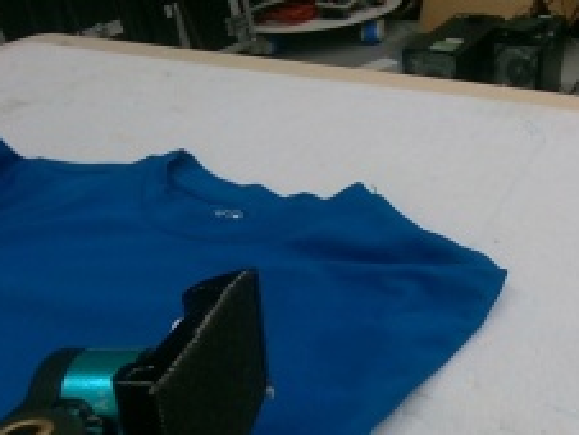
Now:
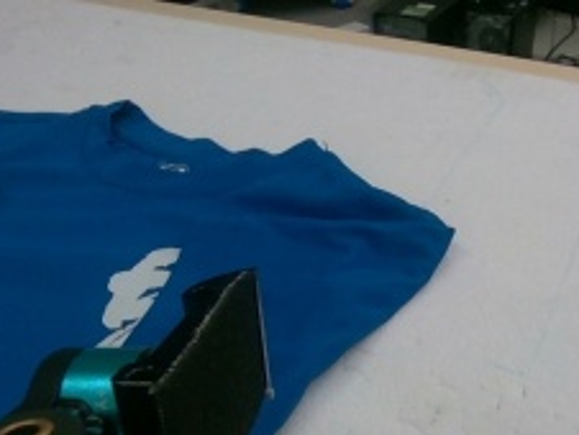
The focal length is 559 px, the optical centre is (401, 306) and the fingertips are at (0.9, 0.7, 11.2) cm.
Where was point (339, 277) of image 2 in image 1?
[395, 321]
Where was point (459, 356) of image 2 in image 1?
[519, 400]
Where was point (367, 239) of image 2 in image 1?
[421, 282]
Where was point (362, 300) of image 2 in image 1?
[419, 344]
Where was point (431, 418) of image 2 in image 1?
out of view
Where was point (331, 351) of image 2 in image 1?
[392, 396]
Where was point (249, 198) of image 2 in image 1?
[303, 242]
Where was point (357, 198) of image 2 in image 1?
[408, 241]
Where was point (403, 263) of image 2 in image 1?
[458, 306]
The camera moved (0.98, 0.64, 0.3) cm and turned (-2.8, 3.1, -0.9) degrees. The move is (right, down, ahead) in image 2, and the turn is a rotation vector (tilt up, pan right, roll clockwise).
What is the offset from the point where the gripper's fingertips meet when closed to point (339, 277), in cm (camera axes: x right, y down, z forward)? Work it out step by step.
Same point in image 1: (395, 321)
Lens distortion: small
Without the rotation = (395, 321) rotated by (2.8, -3.1, 0.9) degrees = (365, 293)
Parallax in x = 365 − 339 = 26 px
Pixels from centre = 365 − 401 = -36 px
Depth = (focal length × move right − pixels from centre × move ahead) / parallax = (559 × 0.98 − (-36) × 0.3) / 26 = (547.82 − (-10.8)) / 26 = 558.62 / 26 = 21.5 cm
Right of the camera = (x − centre x) × depth / focal length = (339 − 401) × 21.5 / 559 = -2.4 cm
Down from the camera = (y − centre y) × depth / focal length = (277 − 306) × 21.5 / 559 = -1.1 cm
From the fingertips = (right, down, depth) − fingertips = (-2.4, -1.1, 21.5) − (0.9, 0.7, 11.2) = (-3.3, -1.8, 10.3) cm
Would the fingertips close on that exact spot? no
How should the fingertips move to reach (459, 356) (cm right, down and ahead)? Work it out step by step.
Same point in image 1: (519, 400)
Lens distortion: small
Without the rotation = (519, 400) rotated by (2.8, -3.1, 0.9) degrees = (486, 373)
Parallax in x = 486 − 459 = 27 px
Pixels from centre = 486 − 401 = 85 px
Depth = (focal length × move right − pixels from centre × move ahead) / parallax = (559 × 0.98 − 85 × 0.3) / 27 = (547.82 − 25.5) / 27 = 522.32 / 27 = 19.3 cm
Right of the camera = (x − centre x) × depth / focal length = (459 − 401) × 19.3 / 559 = 2.0 cm
Down from the camera = (y − centre y) × depth / focal length = (356 − 306) × 19.3 / 559 = 1.7 cm
From the fingertips = (right, down, depth) − fingertips = (2.0, 1.7, 19.3) − (0.9, 0.7, 11.2) = (1.1, 1.0, 8.1) cm
Would the fingertips close on that exact spot? no
